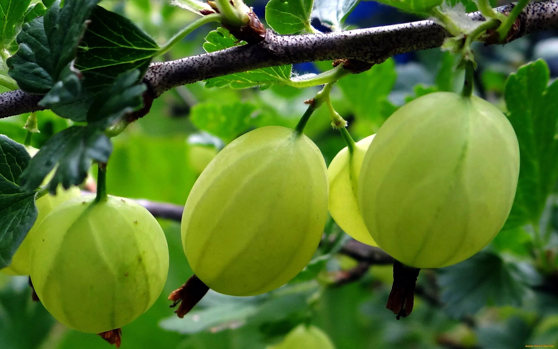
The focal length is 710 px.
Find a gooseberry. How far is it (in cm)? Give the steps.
Position in the image: (438, 179)
Opposite edges: (397, 258), (480, 99)
Size in the image = sqrt((480 - 397)^2 + (258 - 99)^2) = 179 px
True size ≈ 2.0 cm
Depth = focal length * true size / size in the image = 710 * 2.0 / 179 = 7.9 cm
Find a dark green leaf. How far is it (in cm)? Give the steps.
Position in the image: (485, 283)
Opposite edges: (442, 291), (538, 274)
Size in the image = sqrt((538 - 442)^2 + (291 - 274)^2) = 97 px
True size ≈ 2.0 cm
Depth = focal length * true size / size in the image = 710 * 2.0 / 97 = 14.6 cm
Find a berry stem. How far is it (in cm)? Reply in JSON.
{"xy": [318, 78], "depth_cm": 9.5}
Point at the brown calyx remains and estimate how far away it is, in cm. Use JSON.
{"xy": [402, 289], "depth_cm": 8.8}
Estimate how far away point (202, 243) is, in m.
0.088
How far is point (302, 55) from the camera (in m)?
0.093
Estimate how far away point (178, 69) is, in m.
0.093
